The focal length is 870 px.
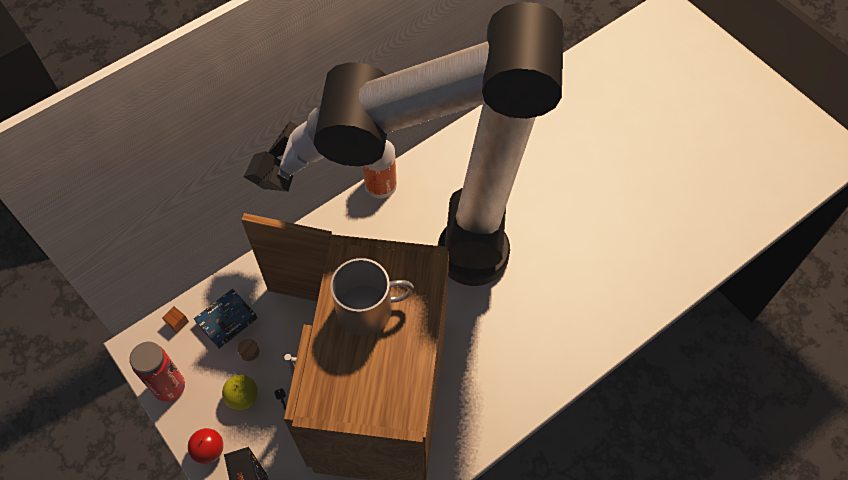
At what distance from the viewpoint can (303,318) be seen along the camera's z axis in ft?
5.474

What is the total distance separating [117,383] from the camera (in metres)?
2.513

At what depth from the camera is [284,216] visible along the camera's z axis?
7.840ft

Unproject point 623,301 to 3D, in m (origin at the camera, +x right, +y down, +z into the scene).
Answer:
(0.386, 0.119, 1.682)

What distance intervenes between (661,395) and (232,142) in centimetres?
139.3

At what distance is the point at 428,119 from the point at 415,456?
1.695ft

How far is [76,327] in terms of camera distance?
2.598 meters

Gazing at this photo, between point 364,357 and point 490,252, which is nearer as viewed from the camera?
point 364,357

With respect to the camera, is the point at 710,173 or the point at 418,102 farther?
the point at 710,173

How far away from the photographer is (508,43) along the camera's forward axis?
117.0cm

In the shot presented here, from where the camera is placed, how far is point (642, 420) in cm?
245.2

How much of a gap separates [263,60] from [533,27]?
858mm

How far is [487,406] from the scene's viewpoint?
1.583 metres

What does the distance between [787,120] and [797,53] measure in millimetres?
144

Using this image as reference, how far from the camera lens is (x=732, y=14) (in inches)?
77.36

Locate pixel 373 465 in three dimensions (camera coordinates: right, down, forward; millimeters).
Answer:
(-83, 370, 1426)

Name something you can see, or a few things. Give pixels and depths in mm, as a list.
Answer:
- box (225, 318): 1642 mm
- bottle (382, 174): 1720 mm

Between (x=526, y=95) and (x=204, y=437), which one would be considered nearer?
(x=526, y=95)
